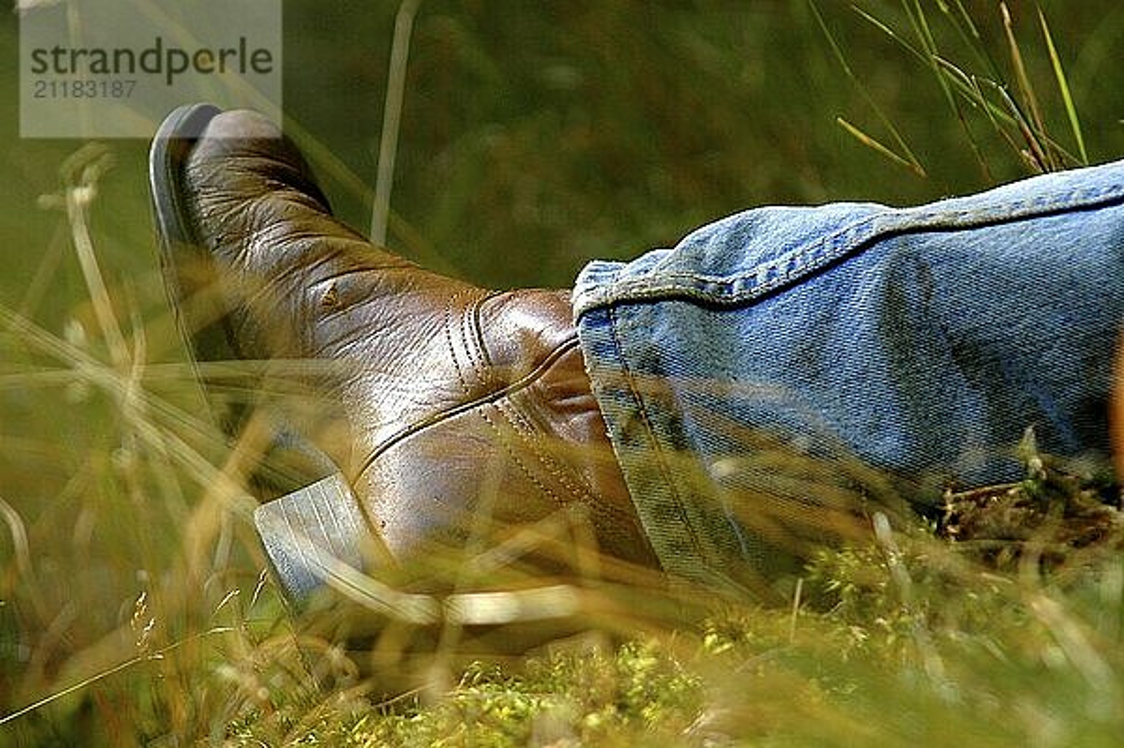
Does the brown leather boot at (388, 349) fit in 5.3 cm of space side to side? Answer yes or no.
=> No.
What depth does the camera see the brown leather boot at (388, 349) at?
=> ~147 cm.
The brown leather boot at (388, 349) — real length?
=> ~37 cm.
